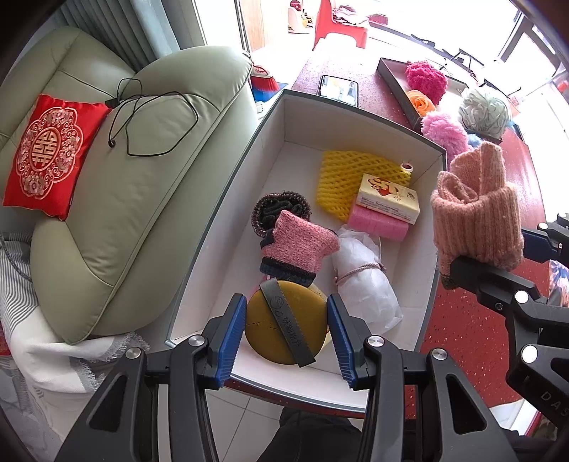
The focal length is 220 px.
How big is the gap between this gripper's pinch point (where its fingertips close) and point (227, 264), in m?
0.127

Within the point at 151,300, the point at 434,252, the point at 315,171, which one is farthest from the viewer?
the point at 151,300

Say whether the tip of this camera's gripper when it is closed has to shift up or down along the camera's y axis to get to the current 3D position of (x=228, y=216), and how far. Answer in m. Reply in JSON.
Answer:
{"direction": "up", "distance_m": 0.059}

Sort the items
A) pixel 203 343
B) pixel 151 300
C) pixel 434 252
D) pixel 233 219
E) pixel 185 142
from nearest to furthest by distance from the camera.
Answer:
1. pixel 203 343
2. pixel 434 252
3. pixel 233 219
4. pixel 185 142
5. pixel 151 300

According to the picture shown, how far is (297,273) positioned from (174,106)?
0.520m

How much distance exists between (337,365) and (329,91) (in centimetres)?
41.8

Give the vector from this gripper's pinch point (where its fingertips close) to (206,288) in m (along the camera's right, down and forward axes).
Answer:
(-0.077, 0.010, 0.069)

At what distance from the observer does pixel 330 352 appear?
8.85 inches

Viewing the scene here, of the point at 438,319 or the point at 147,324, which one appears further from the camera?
the point at 147,324

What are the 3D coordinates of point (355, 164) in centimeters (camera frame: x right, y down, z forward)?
(8.5, -9.6, 24.8)

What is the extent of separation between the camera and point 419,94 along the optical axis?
0.278m

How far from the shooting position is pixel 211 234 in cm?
17.2

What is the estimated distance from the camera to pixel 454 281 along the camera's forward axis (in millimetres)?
91

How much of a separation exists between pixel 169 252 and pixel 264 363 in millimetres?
452

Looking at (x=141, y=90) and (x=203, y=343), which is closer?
(x=203, y=343)

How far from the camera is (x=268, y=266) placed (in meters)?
0.178

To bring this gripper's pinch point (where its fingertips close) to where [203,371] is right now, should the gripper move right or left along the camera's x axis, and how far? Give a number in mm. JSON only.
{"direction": "left", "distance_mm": 29}

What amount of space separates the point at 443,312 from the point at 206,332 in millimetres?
298

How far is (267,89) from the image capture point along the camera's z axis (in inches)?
34.76

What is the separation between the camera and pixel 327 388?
6.57 inches

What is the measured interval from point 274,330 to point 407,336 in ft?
0.436

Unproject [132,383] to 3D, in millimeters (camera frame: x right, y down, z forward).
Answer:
(-50, 45, 46)

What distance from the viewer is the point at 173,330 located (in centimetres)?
14.7

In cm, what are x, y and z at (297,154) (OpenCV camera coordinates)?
(1.5, -12.0, 28.3)

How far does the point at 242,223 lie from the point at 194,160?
0.370 metres

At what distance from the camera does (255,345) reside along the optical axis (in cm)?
11.2
